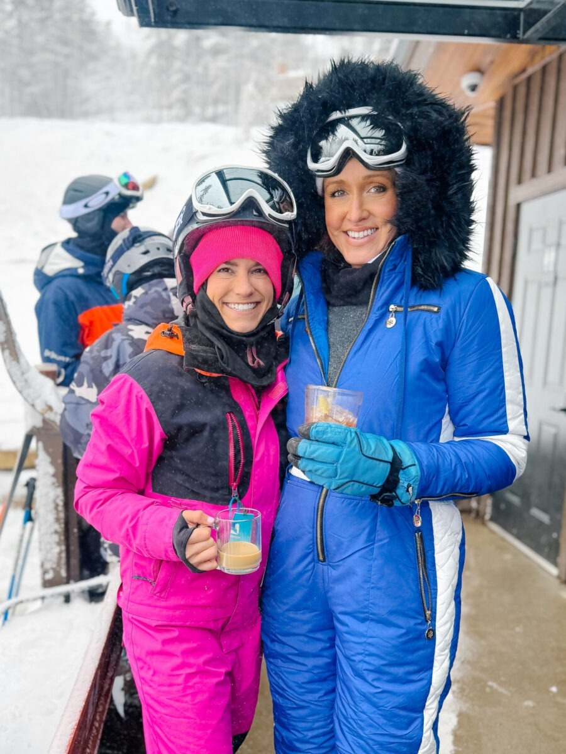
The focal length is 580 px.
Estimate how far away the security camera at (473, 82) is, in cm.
532.4
